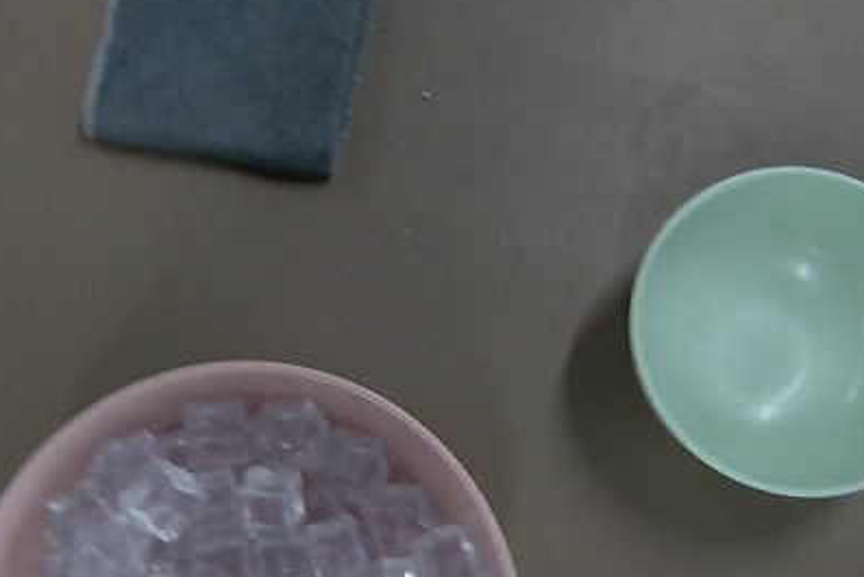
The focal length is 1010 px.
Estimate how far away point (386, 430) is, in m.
0.374
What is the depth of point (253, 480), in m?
0.395
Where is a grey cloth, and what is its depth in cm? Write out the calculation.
Location: (233, 33)
Edge pixels: (108, 21), (358, 58)
Span in the image = sqrt((358 - 108)^2 + (58 - 21)^2) = 253 px
Real span: about 12.3 cm
Depth = focal length * real span / span in the image = 1010 * 12.3 / 253 = 49.1 cm
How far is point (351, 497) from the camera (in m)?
0.396
